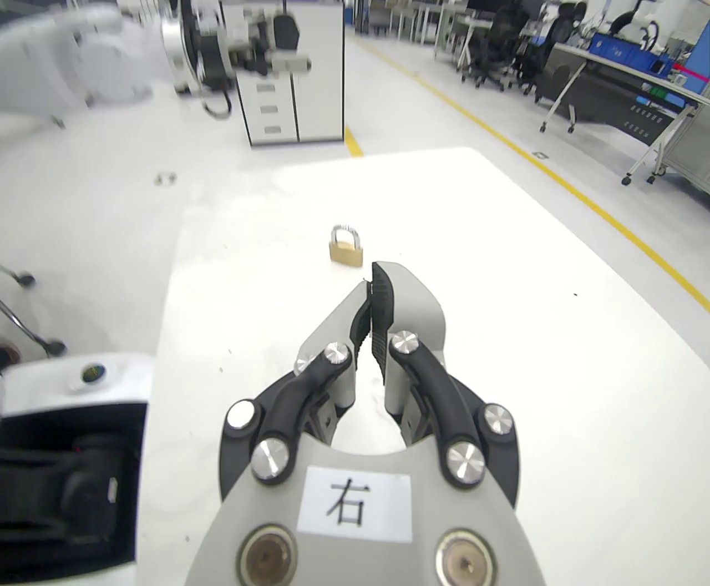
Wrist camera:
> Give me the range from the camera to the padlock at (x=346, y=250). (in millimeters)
About 337 millimeters.
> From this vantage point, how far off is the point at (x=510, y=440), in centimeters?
About 6.6 centimeters.
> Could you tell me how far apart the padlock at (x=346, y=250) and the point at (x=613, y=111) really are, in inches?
Straight line: 137.5 inches.
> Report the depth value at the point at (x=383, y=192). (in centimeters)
Somewhere near 47.5 centimeters.
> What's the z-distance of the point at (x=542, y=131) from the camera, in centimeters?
Approximately 273.8 centimeters.
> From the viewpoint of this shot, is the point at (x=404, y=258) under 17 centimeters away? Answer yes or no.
no
